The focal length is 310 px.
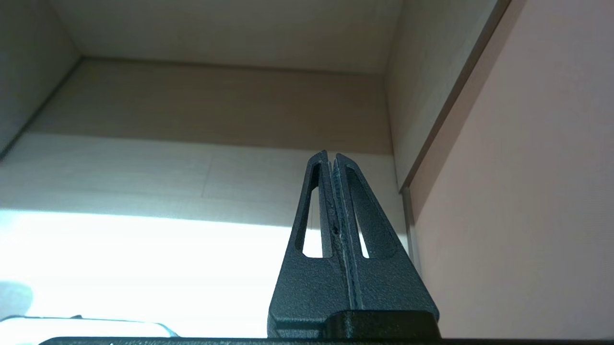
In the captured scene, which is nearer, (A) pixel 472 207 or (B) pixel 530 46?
(B) pixel 530 46

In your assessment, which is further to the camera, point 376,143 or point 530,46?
point 376,143

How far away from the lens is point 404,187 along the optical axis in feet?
2.77

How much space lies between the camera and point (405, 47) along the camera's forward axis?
0.91 m

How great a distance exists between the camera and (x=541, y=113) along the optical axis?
37.8 cm

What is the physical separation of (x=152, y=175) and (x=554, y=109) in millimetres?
910

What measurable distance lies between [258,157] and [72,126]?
2.010 feet

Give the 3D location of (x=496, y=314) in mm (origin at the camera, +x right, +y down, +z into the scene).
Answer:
(263, 198, 433)

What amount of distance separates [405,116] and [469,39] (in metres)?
0.35

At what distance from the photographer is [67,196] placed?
84.5 centimetres

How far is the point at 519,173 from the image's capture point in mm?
411

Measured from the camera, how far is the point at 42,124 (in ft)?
3.23

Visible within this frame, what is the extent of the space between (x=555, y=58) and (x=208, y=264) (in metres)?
0.75

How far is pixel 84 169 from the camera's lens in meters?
0.89

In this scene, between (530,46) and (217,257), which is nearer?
(530,46)

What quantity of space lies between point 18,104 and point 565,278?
4.409 ft

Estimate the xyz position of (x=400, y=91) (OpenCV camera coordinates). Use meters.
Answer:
(0.272, -0.242, 0.925)

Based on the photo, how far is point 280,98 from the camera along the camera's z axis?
1.08 m

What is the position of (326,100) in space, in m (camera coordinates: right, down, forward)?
(0.061, -0.251, 1.083)

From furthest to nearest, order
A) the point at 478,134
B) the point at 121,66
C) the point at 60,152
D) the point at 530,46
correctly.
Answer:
the point at 121,66 → the point at 60,152 → the point at 478,134 → the point at 530,46

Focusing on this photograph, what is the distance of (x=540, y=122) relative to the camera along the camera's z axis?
379 millimetres

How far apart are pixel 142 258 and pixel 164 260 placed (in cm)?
5.3

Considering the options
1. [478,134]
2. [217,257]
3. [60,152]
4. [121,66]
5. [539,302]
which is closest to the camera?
[539,302]
